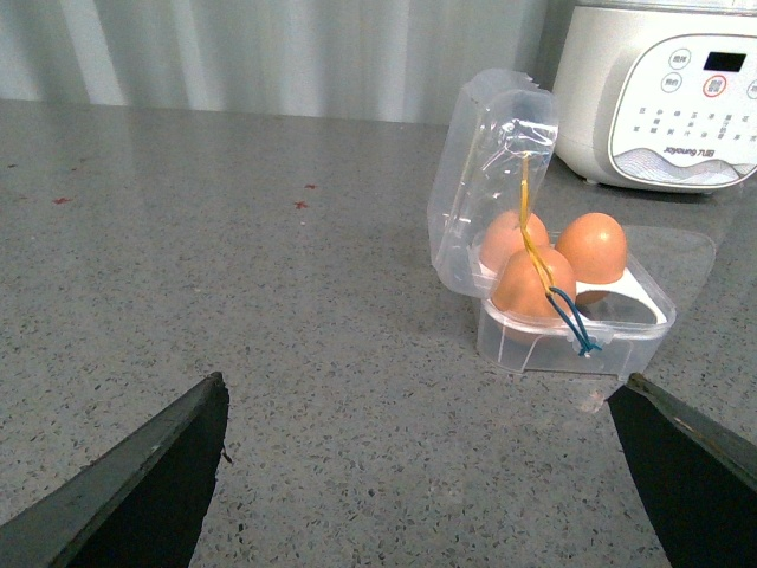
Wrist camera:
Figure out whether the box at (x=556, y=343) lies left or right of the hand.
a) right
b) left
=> a)
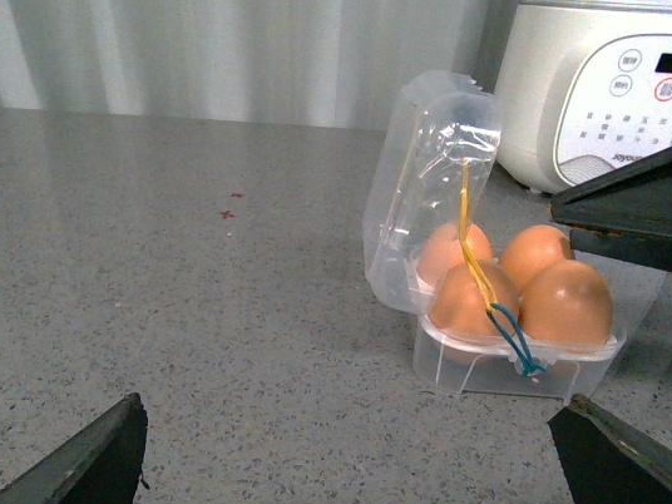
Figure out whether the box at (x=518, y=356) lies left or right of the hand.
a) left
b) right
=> b)
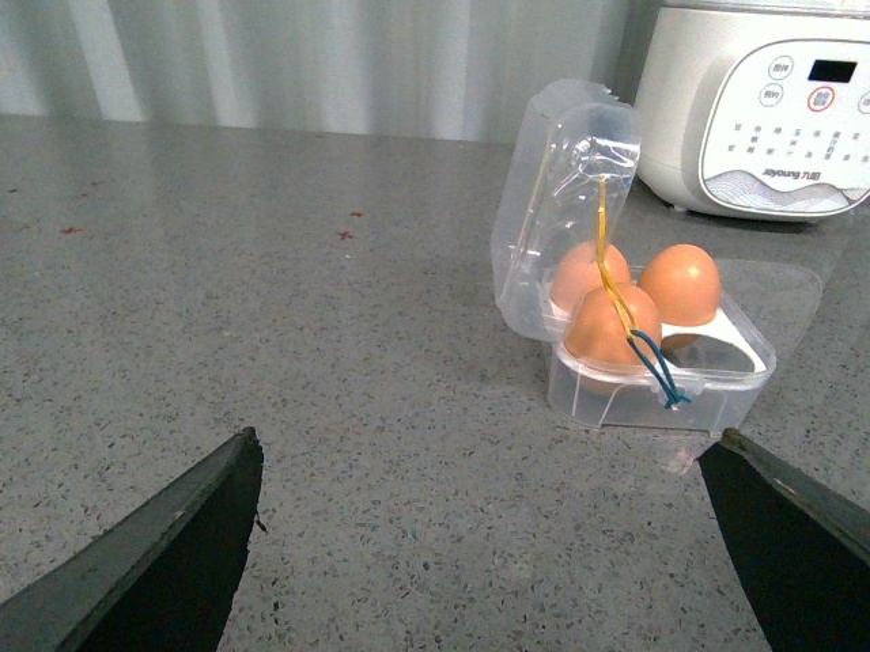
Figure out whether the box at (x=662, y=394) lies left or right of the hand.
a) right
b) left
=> a)
